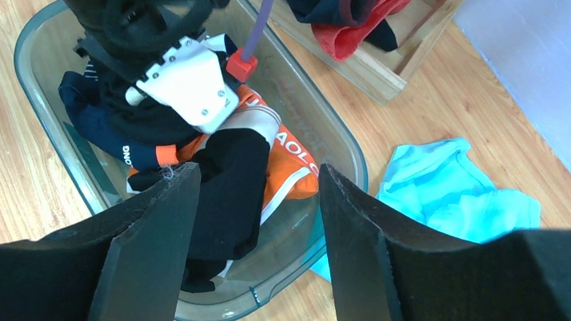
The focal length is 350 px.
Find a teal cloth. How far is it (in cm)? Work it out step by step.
Position in the image: (434, 187)
Edges: (392, 158), (539, 224)
Apparent size = sqrt((539 - 392)^2 + (224 - 158)^2) = 161 px
Physical size: about 19.4 cm
Depth = focal length * physical size / apparent size = 350 * 19.4 / 161 = 42.2 cm
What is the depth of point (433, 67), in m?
0.536
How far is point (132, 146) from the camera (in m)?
0.324
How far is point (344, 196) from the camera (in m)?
0.104
